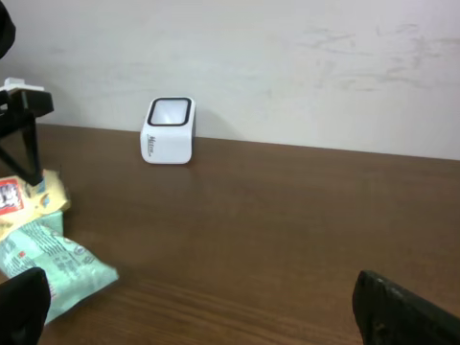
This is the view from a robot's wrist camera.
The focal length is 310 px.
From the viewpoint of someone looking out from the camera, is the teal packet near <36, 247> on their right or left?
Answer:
Left
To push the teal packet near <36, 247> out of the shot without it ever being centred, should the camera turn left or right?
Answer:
Right
